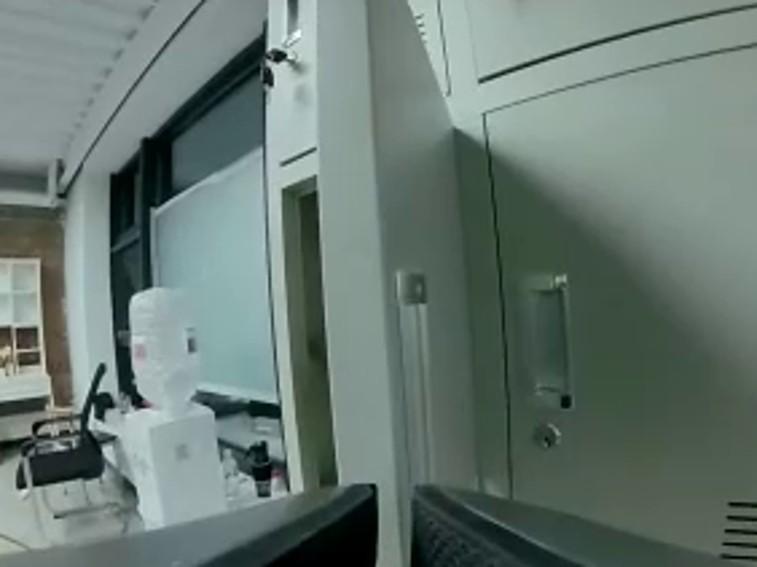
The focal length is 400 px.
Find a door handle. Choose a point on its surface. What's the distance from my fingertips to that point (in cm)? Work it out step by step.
Where the fingertips would meet: pixel (375, 479), depth ≈ 10.7 cm
Door handle: pixel (548, 288), depth ≈ 30.7 cm
Ahead = object depth − fingertip depth = 30.7 − 10.7 = 20.0 cm
Right of the fingertips ≈ 12.4 cm
Down from the fingertips ≈ -5.3 cm
Distance = √(ahead² + right² + down²) = √(20.0² + 12.4² + (-5.3)²) = 24.1 cm
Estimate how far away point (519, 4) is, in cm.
30.7
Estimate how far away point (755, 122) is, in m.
0.209
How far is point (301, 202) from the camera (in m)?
0.535
